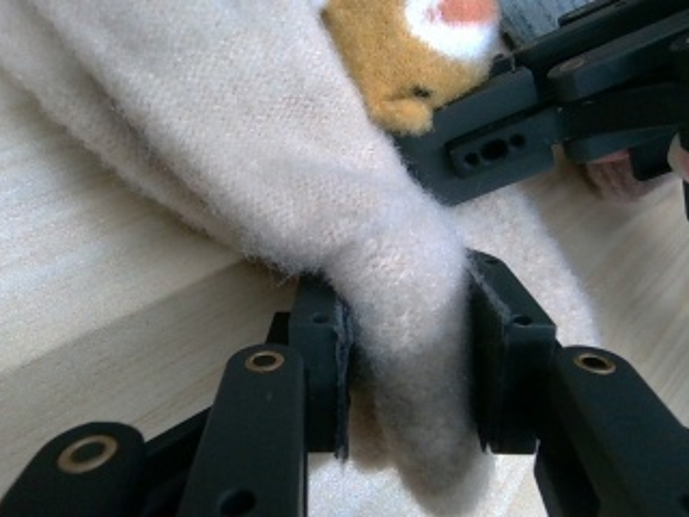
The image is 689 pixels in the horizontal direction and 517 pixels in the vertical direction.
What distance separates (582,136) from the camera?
0.095 metres

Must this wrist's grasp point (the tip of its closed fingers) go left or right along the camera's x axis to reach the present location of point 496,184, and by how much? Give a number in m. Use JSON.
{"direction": "right", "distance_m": 0.022}

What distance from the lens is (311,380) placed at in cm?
7.5

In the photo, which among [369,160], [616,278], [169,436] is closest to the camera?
[169,436]

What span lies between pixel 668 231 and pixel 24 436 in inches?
9.20

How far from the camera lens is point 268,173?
3.13 inches

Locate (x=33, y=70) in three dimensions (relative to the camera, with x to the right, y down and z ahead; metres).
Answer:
(-0.062, -0.038, 0.095)

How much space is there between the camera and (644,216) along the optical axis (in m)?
0.194

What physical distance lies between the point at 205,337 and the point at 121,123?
4.6cm

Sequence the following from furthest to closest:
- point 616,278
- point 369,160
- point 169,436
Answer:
point 616,278, point 369,160, point 169,436

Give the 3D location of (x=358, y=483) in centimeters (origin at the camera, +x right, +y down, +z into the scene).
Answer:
(0.3, 4.6, 9.5)

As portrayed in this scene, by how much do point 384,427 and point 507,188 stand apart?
0.095m

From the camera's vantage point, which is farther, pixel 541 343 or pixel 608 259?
pixel 608 259

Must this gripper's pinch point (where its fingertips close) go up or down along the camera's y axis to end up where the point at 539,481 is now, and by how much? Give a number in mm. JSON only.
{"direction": "down", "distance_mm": 27}

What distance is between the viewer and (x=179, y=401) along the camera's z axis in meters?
0.098

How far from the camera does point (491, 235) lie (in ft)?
0.427

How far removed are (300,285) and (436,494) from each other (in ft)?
0.153

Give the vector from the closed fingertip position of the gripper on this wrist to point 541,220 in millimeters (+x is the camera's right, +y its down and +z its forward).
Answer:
(56, -21, 49)

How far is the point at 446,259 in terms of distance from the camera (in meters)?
0.084

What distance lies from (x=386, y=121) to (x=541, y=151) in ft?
0.129

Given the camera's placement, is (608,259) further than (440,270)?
Yes

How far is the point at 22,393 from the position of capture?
0.285 feet

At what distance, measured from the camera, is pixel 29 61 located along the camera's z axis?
0.095 m

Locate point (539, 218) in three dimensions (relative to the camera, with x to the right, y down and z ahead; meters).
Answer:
(0.068, -0.014, 0.161)

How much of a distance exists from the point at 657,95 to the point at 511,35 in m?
0.112

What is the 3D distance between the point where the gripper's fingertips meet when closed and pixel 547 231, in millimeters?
78
